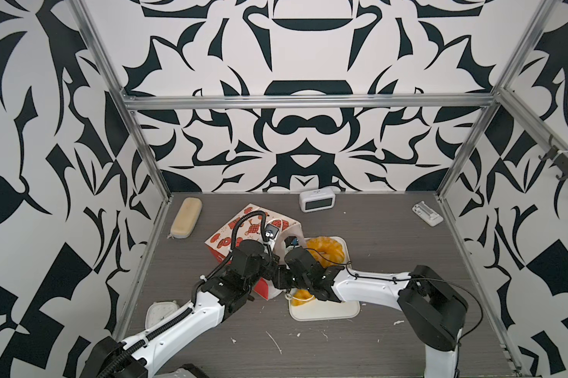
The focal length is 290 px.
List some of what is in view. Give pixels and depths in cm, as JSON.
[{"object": "white digital alarm clock", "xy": [324, 199], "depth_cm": 112.1}, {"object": "beige glasses case", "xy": [187, 216], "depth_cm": 110.8}, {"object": "small white remote device", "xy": [430, 216], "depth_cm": 113.5}]
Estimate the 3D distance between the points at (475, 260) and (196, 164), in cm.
112.9
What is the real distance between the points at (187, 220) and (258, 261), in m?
0.567
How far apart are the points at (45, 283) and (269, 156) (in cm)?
78.3
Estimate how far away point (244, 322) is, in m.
0.884
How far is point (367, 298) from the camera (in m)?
0.604
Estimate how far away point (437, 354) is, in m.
0.563
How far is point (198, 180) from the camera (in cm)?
121.8
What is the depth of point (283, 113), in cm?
100.2
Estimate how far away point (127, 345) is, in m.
0.439
